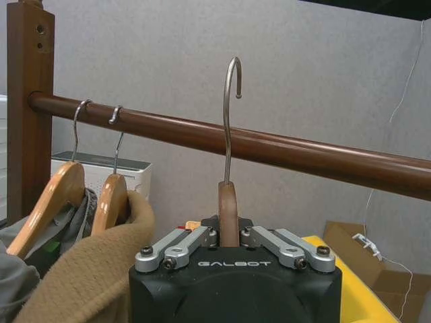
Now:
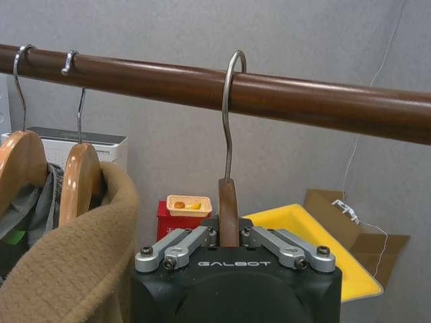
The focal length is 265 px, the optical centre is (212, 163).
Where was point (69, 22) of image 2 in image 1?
[107, 59]
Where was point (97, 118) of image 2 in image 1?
[125, 144]
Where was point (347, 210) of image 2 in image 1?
[369, 245]
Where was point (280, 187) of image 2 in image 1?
[299, 217]
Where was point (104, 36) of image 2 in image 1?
[137, 71]
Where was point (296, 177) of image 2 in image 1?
[315, 209]
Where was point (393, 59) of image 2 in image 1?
[413, 95]
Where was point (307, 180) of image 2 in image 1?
[326, 212]
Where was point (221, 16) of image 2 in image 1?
[244, 54]
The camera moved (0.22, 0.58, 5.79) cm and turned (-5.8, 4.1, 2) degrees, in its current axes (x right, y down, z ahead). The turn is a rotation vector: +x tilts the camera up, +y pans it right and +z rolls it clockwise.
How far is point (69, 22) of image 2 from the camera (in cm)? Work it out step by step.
Same point in image 1: (107, 59)
Lens distortion: small
With the camera's turn undone = (107, 59) rotated by (5.8, -4.1, -2) degrees = (74, 27)
Disparity in x = 74 - 69 = 5 px, too small to triangulate
Depth ≈ 151.0 cm
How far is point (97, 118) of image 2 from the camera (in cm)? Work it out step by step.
Same point in image 1: (125, 144)
Lens distortion: small
With the camera's turn undone = (125, 144) rotated by (5.8, -4.1, -2) degrees = (101, 119)
Disparity in x = 101 - 97 = 4 px, too small to triangulate
Depth ≈ 167.7 cm
